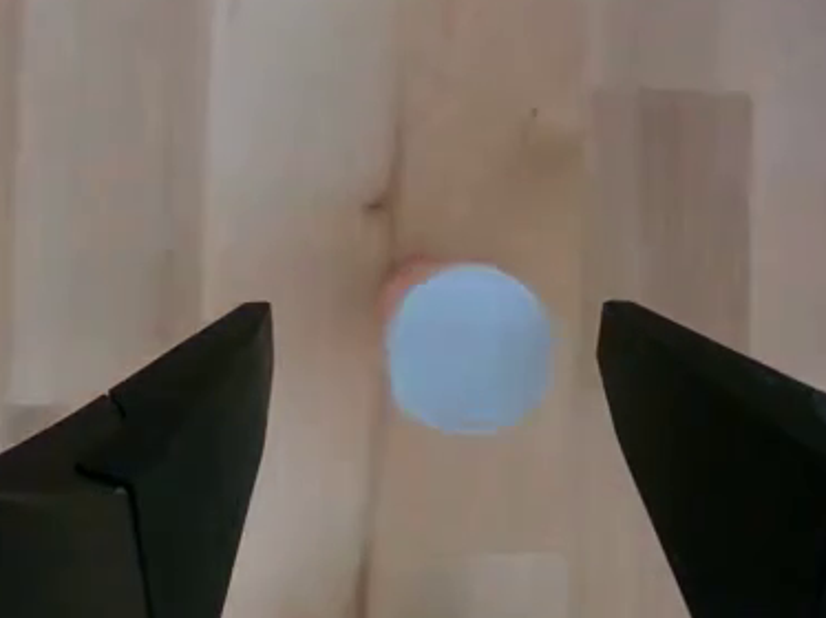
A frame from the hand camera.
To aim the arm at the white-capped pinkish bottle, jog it 0.0 inches to the right and 0.1 inches down.
